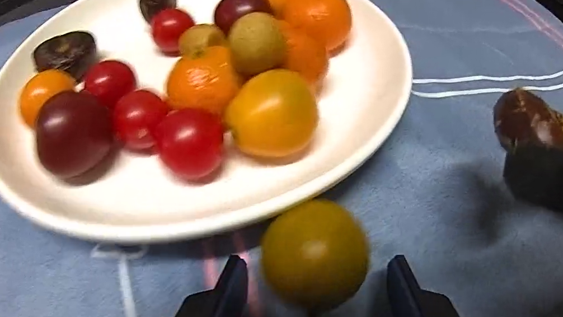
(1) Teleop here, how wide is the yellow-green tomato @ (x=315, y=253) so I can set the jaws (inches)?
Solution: roughly 1.4in
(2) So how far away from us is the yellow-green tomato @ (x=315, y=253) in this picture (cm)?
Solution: It's roughly 9.9cm from the lens.
